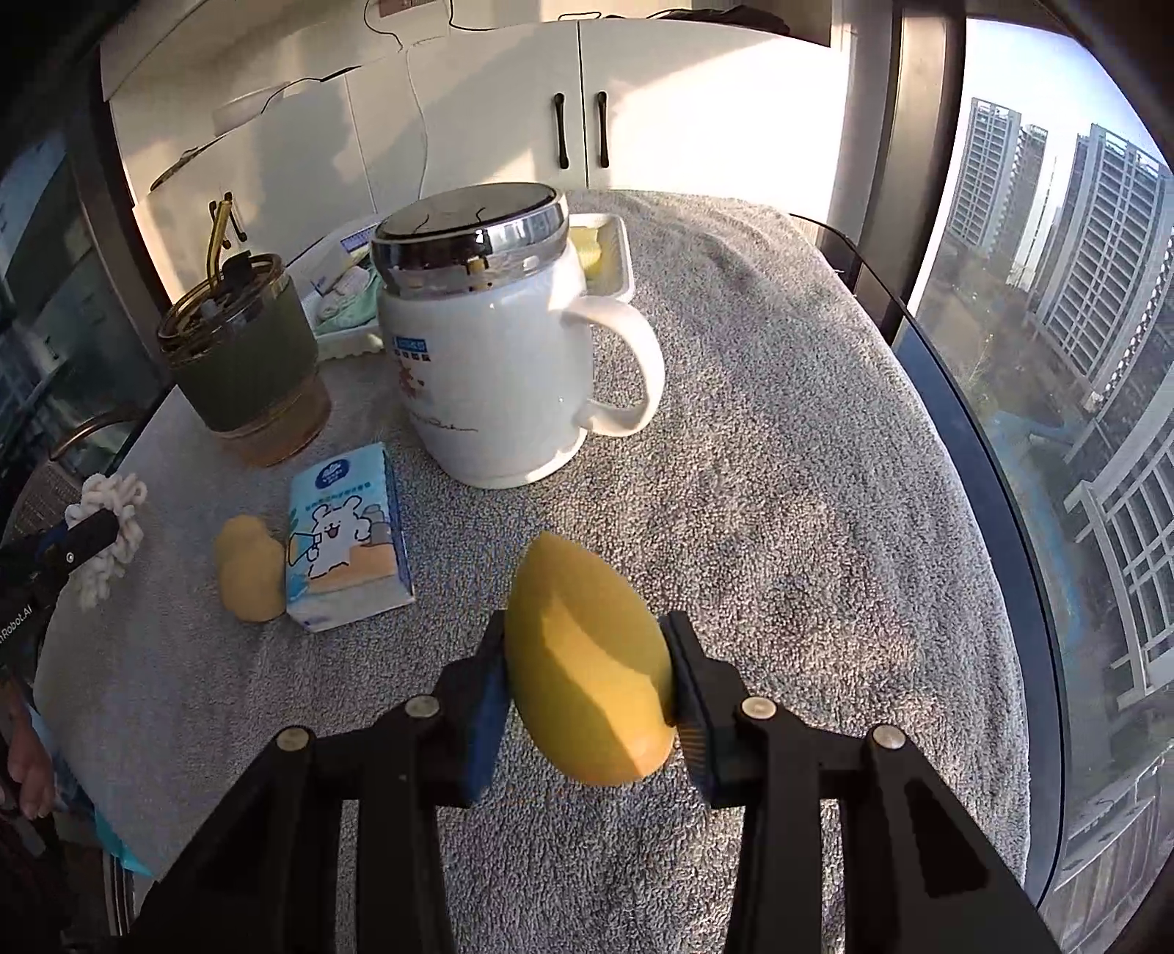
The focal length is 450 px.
How broad is the yellow egg-shaped sponge located at (588, 664), in cm? Leave out the unit.
3.6
What is the Euclidean distance between the cartoon bear located at (340, 528) and the yellow egg-shaped sponge located at (588, 664), in cm? Leave out the unit.
13.0
what's the real distance the white ribbed plastic tray located at (621, 286) to the white mug located at (495, 369)
(Unit: cm) Leave out the unit.
14.9
